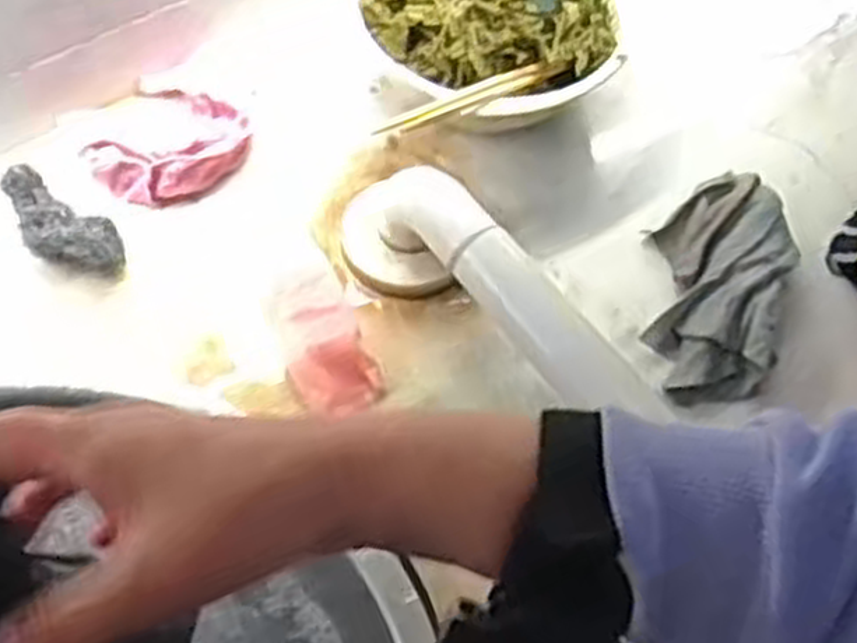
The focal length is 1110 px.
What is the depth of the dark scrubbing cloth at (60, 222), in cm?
61.2
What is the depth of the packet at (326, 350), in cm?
59.5
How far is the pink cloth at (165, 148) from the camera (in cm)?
65.6
